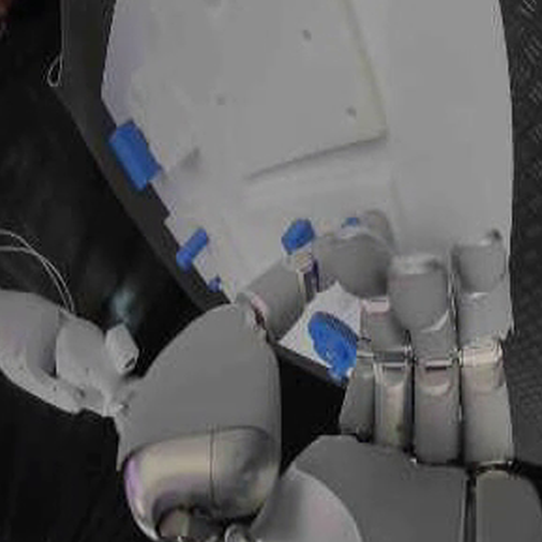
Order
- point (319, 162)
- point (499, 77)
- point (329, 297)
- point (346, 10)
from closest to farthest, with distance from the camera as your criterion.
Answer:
1. point (499, 77)
2. point (346, 10)
3. point (319, 162)
4. point (329, 297)

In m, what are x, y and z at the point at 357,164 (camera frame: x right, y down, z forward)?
(0.040, -0.042, 0.115)

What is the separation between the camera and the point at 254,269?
0.851 ft

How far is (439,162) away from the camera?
0.085 meters

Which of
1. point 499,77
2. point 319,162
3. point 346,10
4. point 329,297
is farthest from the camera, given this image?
point 329,297

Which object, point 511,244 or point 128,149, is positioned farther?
point 128,149

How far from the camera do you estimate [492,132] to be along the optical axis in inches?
2.48

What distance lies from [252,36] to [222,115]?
0.053 m

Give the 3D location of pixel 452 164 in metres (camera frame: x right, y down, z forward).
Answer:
(0.069, -0.036, 0.081)

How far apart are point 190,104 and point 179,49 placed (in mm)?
33

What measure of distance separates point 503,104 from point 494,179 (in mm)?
25

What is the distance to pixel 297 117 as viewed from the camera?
0.371 ft

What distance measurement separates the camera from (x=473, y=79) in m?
0.059

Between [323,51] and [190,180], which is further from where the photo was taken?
[190,180]

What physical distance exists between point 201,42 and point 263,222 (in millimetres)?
107

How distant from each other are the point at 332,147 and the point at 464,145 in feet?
0.185

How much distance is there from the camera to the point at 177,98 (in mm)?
178

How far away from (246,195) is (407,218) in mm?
123

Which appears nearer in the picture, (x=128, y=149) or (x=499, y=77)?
(x=499, y=77)

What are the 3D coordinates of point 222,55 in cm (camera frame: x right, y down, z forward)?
(-3.0, -9.1, 12.0)

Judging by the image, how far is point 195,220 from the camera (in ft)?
0.879

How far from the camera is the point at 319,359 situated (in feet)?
1.066

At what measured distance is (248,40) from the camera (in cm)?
10.4
